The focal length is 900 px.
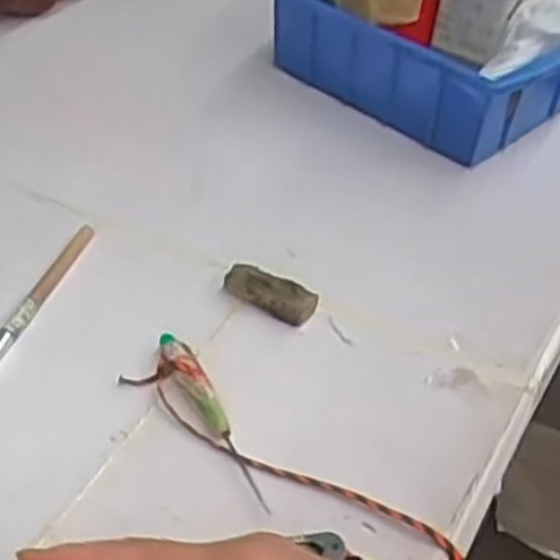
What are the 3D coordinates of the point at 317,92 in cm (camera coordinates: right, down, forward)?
(2.6, -13.3, 67.1)

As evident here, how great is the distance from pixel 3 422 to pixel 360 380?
18.0cm

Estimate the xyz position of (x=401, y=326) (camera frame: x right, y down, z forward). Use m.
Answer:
(0.066, 0.026, 0.498)

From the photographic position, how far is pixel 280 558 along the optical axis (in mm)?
291

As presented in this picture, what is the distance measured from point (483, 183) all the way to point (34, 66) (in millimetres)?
342

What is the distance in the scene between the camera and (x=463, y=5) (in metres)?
0.63

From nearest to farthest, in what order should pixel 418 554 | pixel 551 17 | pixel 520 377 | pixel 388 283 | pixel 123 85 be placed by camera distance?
1. pixel 418 554
2. pixel 520 377
3. pixel 388 283
4. pixel 551 17
5. pixel 123 85

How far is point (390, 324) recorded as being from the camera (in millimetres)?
501

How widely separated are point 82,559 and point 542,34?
458mm

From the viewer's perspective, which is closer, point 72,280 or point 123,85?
point 72,280

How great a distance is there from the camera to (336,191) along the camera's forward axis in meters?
0.58

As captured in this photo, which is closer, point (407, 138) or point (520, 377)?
point (520, 377)

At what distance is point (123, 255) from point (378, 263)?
0.493 feet

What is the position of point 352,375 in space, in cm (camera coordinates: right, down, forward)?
(3.8, 5.0, 46.9)

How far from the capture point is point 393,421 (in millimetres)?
447

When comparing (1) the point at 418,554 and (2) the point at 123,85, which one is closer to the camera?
(1) the point at 418,554

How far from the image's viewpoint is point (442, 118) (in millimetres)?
601

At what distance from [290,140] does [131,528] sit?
319mm

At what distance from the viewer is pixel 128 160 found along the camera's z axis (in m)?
0.63

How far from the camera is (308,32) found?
652mm

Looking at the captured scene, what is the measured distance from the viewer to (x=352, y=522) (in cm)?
39.3

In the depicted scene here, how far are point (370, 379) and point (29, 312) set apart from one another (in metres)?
0.18

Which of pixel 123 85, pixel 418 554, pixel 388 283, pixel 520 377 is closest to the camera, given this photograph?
pixel 418 554
